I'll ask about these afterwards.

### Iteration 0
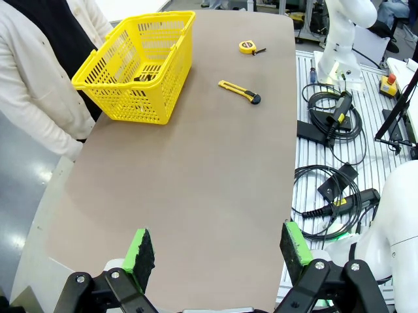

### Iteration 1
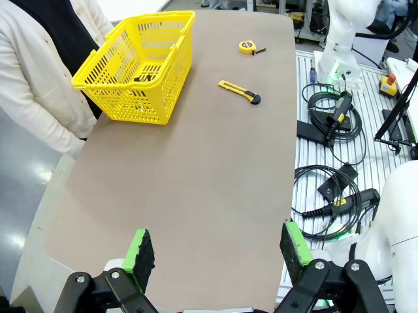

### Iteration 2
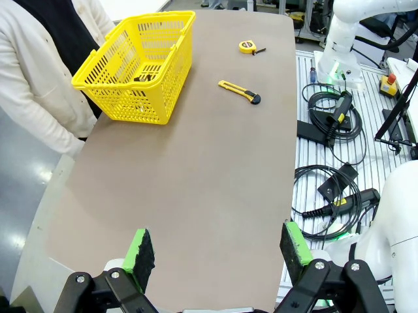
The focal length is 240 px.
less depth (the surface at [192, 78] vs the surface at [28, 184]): The surface at [192, 78]
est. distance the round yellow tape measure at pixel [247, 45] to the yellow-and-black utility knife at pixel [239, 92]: 24 centimetres
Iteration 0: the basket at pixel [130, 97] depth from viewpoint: 53 centimetres
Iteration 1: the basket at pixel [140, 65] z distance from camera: 78 centimetres
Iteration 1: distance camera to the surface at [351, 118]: 77 centimetres
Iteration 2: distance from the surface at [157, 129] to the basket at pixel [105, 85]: 20 centimetres
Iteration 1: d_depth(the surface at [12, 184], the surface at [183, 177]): 113 centimetres
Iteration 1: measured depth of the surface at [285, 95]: 67 centimetres
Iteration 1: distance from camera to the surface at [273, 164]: 56 centimetres
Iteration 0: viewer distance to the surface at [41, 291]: 119 centimetres
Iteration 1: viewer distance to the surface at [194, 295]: 43 centimetres
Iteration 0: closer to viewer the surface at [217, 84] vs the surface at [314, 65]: The surface at [217, 84]
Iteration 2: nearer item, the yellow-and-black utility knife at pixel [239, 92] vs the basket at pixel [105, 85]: The basket
